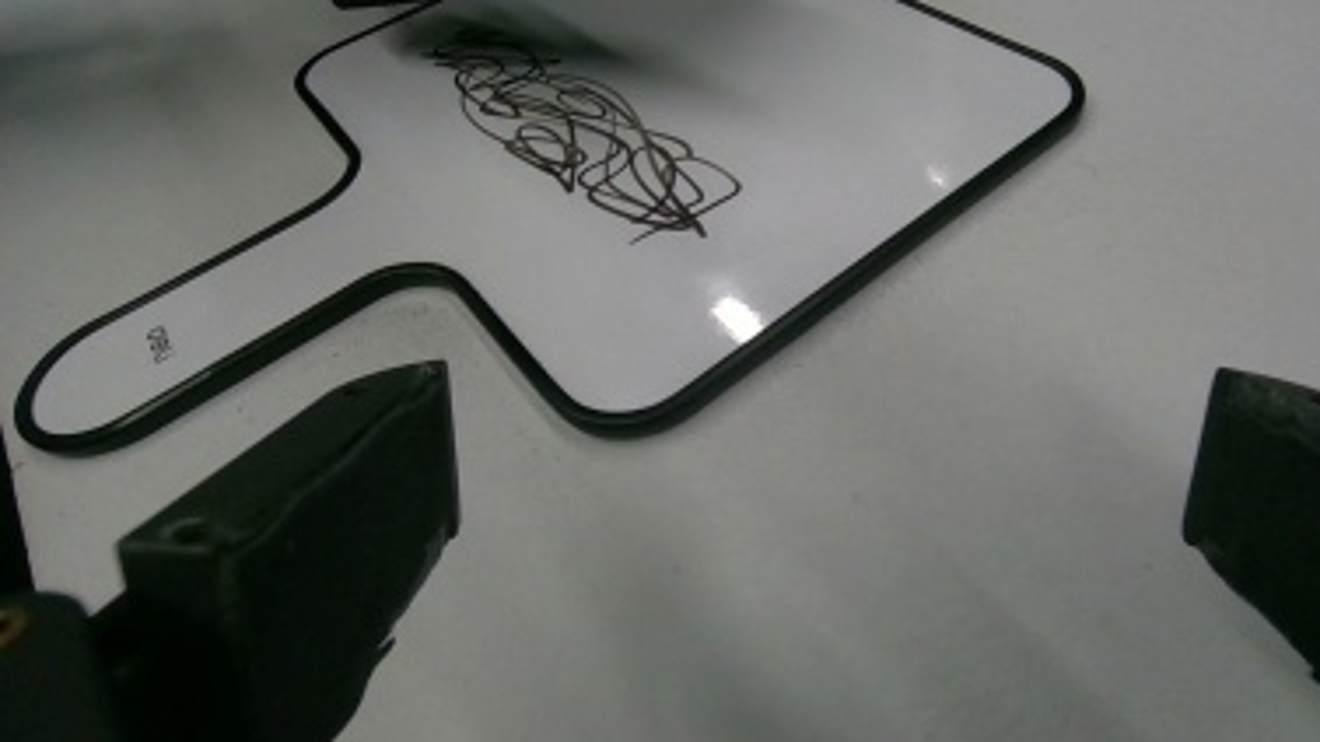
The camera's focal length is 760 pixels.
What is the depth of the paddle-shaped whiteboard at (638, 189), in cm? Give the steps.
Real size ≈ 26.7 cm
Opposite edges: (48, 357), (1062, 69)
Size in the image = √((1062 − 48)² + (357 − 69)²) = 1054 px
Distance from the camera = focal length × real size / size in the image = 760 × 26.7 / 1054 = 19.3 cm
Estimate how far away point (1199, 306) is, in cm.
15.6
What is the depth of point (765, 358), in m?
0.162
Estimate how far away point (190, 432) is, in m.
0.168
